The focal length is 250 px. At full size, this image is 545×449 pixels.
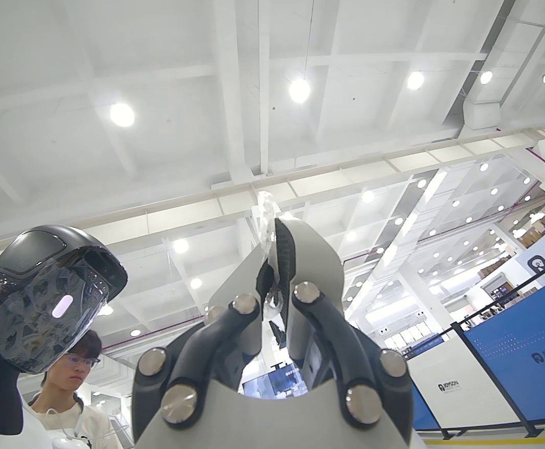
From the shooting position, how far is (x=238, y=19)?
334.8cm

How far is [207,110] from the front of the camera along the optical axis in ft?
13.239

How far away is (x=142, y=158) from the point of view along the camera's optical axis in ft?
13.998

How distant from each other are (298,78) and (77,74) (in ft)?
10.556

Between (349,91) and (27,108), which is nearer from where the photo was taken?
(27,108)

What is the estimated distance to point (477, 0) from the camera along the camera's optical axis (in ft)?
12.064

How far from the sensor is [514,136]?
533.3 centimetres

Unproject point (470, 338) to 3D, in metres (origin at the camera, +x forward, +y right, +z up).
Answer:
(2.039, 1.744, -1.027)

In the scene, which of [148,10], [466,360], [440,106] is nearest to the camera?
[466,360]

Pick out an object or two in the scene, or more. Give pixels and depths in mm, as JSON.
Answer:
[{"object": "ceiling", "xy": [218, 55], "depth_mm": 3363}]

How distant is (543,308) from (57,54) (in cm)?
579.0

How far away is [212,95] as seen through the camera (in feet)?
12.813

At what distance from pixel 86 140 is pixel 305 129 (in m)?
3.679

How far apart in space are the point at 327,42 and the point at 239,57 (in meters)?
1.433

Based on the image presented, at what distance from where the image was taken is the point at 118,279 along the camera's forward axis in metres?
0.476

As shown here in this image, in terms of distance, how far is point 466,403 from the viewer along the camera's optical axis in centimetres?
208.1

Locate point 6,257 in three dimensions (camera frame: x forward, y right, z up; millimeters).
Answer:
(378, -419, -53)

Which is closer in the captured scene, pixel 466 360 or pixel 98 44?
pixel 466 360
